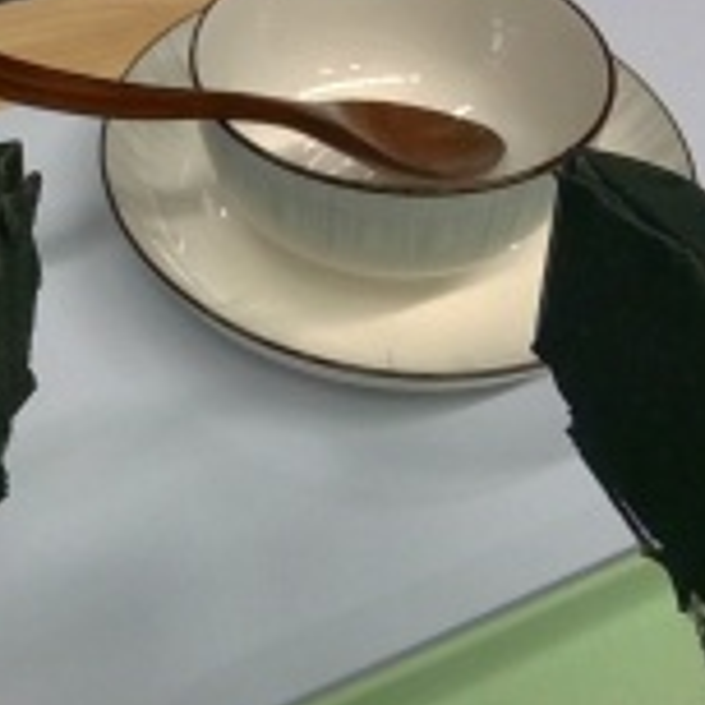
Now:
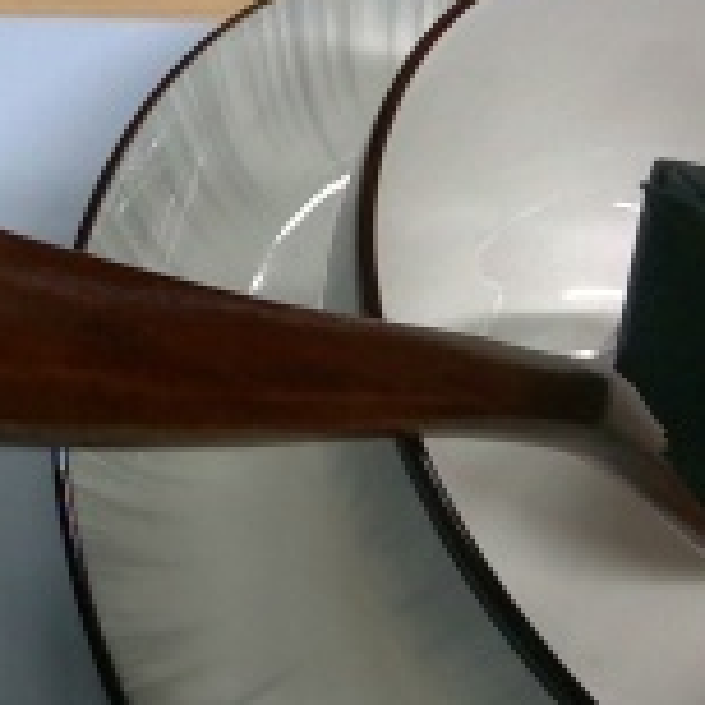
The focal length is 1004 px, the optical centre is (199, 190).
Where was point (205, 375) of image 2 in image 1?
[140, 96]
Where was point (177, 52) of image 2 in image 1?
hidden
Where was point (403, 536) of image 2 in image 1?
[233, 157]
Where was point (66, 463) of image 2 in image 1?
[121, 219]
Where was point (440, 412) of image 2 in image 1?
[228, 109]
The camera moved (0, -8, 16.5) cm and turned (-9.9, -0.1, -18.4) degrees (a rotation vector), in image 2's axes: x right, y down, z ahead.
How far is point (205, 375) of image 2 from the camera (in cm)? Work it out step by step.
Same point in image 1: (140, 96)
Lens distortion: small
Corrected for the turn = (140, 96) rotated by (9.9, 0.1, 18.4) degrees = (202, -95)
Disparity in y = -95 - 375 = -470 px
Pixels from centre = -95 - 190 = -285 px
Depth = (focal length * move down - pixels from centre * move ahead) / disparity = (1004 * (-8) - (-285) * 16.5) / (-470) = (-8032 - (-4702.5)) / (-470) = -3329.5 / (-470) = 7.1 cm
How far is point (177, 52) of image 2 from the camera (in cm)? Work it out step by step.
Same point in image 1: hidden, so can't triangulate
Depth by eye ~ 20.1 cm
